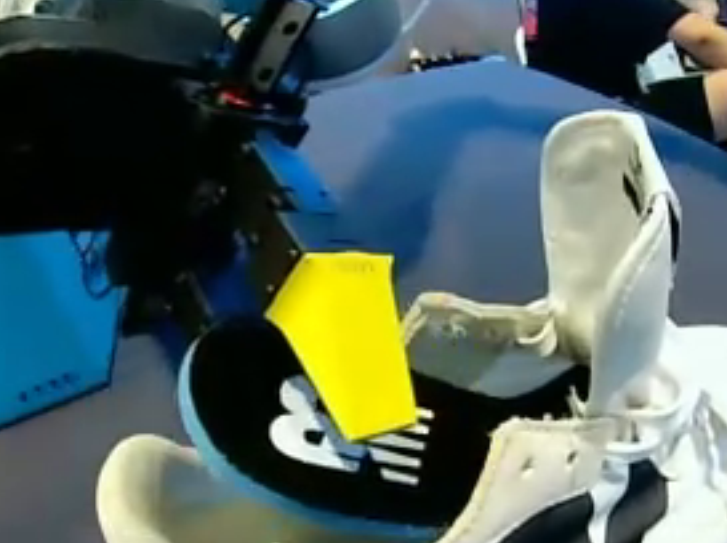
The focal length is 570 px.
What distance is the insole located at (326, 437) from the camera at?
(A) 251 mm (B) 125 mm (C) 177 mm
B
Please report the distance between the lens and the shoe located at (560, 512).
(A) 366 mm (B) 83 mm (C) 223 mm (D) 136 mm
D
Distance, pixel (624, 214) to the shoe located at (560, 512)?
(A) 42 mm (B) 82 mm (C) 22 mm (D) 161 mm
B
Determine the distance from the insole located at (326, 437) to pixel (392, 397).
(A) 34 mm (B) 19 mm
B
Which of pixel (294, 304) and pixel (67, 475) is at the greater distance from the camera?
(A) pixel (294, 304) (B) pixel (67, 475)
B
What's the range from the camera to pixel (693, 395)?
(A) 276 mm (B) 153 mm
B
